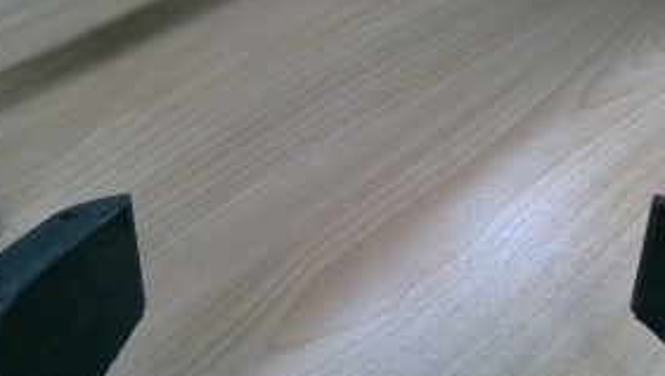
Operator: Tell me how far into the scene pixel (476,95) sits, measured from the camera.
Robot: Approx. 18.6 cm.
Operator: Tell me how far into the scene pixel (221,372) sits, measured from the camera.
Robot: Approx. 12.8 cm.
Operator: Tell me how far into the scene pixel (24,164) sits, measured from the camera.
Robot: Approx. 20.1 cm.
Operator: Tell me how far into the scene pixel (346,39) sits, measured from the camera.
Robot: Approx. 22.7 cm.
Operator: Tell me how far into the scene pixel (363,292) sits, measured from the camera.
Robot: Approx. 13.8 cm.
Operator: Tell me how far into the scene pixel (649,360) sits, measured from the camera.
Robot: Approx. 11.3 cm.
